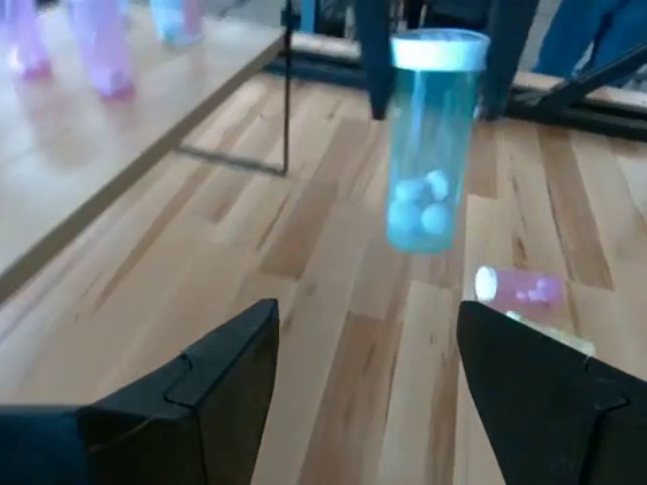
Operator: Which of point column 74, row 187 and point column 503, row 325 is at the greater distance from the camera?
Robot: point column 74, row 187
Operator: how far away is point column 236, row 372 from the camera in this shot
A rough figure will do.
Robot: 71 mm
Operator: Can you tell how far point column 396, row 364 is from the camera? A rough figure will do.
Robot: 303 mm
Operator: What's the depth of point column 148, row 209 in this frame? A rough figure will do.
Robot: 410 mm
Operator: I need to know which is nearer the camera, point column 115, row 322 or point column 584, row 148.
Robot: point column 115, row 322
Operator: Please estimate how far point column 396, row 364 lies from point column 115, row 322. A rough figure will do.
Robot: 203 mm
